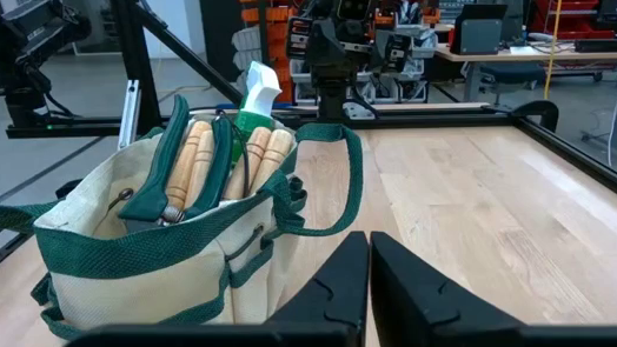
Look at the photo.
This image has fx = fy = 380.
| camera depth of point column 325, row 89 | 29.0 in |
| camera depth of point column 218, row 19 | 176.4 in |
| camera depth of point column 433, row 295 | 2.5 in |
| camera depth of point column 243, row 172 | 10.8 in |
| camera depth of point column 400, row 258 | 3.2 in |
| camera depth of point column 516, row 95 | 145.5 in |
